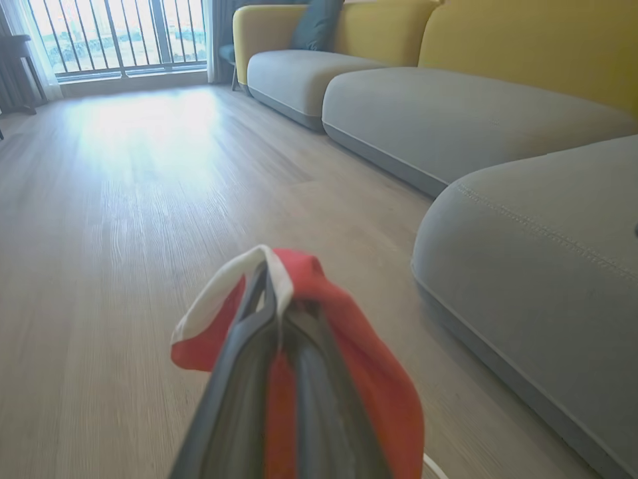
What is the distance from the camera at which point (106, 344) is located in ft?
2.279

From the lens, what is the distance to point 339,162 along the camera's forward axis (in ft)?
5.106

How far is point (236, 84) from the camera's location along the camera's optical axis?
3.053m

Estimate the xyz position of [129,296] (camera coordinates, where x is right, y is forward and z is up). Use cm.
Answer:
(-49.7, 81.5, -15.0)

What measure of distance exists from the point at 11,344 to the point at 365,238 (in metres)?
0.964

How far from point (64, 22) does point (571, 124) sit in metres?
3.802

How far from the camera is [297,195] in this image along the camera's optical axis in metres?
1.281

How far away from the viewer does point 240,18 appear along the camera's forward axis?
242.6cm

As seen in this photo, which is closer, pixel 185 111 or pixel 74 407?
pixel 74 407

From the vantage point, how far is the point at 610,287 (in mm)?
426

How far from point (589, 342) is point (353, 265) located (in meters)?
0.561

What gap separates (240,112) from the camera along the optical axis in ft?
7.660

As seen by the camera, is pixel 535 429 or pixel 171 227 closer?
pixel 535 429

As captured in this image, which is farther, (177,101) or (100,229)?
(177,101)

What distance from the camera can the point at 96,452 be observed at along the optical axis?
521 millimetres

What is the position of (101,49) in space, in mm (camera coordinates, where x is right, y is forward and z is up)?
(-2110, 2873, 1848)

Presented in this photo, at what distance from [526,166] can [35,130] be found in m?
2.763
